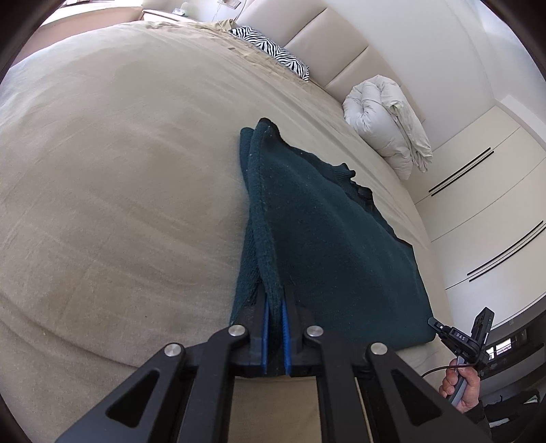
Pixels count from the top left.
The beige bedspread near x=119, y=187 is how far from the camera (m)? 0.110 m
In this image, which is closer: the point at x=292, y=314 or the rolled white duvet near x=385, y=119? the point at x=292, y=314
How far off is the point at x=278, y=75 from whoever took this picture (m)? 0.661 m
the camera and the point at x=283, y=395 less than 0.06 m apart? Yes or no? no
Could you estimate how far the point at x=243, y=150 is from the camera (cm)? 20.9 cm
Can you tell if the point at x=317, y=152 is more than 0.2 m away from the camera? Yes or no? yes
